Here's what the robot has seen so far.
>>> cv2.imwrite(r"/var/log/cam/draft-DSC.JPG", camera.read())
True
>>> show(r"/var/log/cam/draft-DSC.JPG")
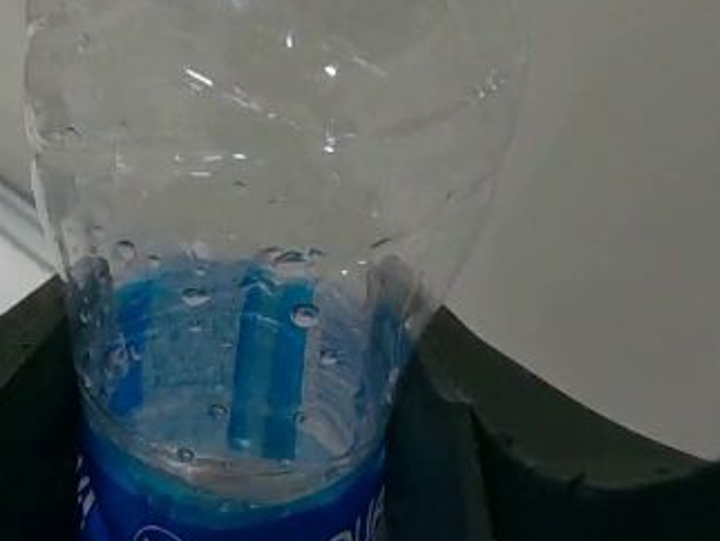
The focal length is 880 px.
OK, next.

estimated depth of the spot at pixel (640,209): 51 centimetres
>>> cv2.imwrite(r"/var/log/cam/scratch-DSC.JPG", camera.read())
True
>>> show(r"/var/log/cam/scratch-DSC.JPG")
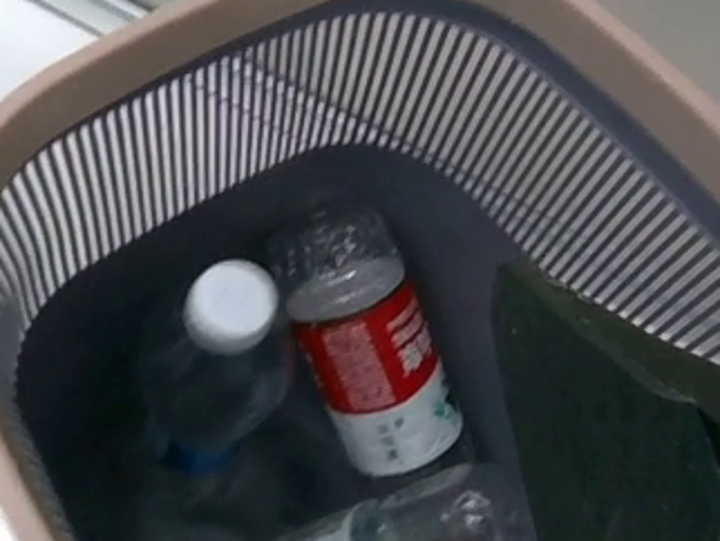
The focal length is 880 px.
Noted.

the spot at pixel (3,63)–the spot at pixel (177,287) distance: 33 centimetres
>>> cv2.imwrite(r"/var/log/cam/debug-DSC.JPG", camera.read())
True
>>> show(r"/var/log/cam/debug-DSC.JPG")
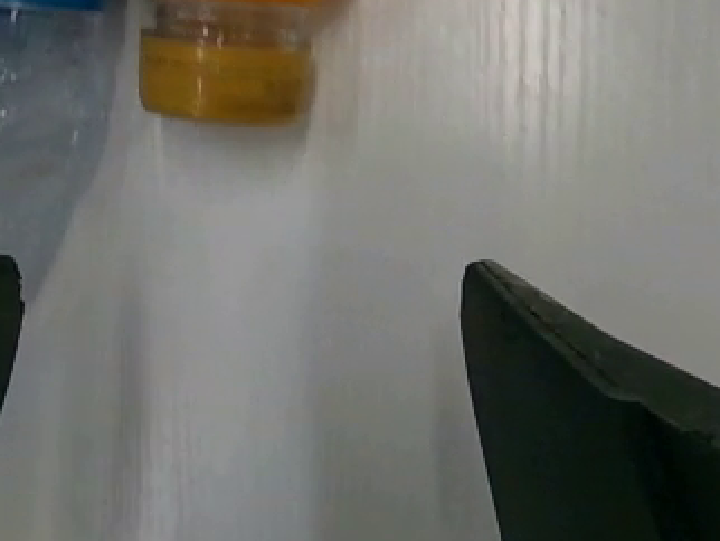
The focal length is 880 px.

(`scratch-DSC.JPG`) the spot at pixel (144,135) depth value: 32 centimetres
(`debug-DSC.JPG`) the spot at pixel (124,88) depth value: 22 centimetres
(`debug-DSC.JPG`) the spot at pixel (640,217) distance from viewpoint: 22 centimetres
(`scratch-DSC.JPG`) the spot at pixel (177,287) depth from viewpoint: 40 centimetres
